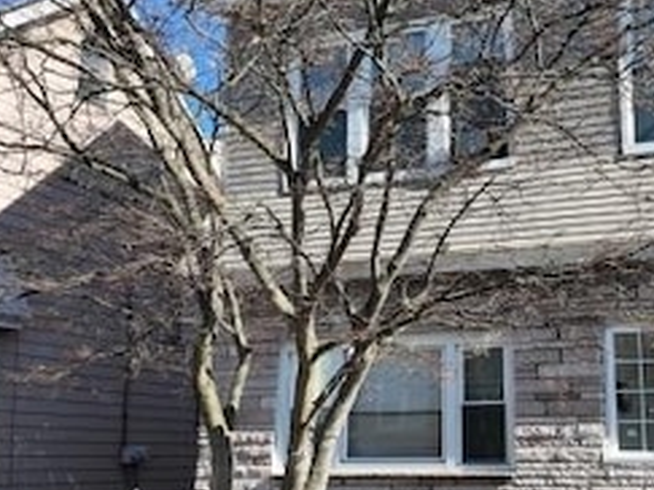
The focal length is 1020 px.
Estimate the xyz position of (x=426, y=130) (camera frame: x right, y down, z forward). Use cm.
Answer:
(95, -108, 958)

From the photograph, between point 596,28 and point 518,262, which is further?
point 518,262

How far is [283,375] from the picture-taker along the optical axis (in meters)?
11.1

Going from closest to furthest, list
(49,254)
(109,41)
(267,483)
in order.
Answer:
(109,41) → (267,483) → (49,254)

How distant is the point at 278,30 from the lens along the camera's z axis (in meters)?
7.16

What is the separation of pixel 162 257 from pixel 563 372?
4.12 metres

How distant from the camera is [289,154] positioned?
777 cm

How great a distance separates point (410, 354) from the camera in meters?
9.41

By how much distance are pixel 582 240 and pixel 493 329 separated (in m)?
1.24

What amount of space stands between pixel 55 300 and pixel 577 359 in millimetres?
8365

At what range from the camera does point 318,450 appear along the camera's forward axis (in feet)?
23.8

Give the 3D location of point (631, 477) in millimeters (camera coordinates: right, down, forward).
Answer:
(2825, 2163, 9205)

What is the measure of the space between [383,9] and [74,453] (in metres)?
10.3

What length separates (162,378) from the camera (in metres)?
17.3

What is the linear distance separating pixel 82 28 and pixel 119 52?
78cm

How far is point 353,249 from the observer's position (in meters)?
10.9

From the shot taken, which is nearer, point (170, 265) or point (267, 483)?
point (170, 265)

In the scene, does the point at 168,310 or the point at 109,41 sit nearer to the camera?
the point at 109,41

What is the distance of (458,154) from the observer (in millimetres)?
8238

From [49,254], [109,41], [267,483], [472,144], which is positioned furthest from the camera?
[49,254]

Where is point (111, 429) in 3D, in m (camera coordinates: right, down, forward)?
(-3.21, 2.80, 16.07)

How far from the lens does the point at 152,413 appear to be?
55.8ft

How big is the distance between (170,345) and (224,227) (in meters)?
4.93
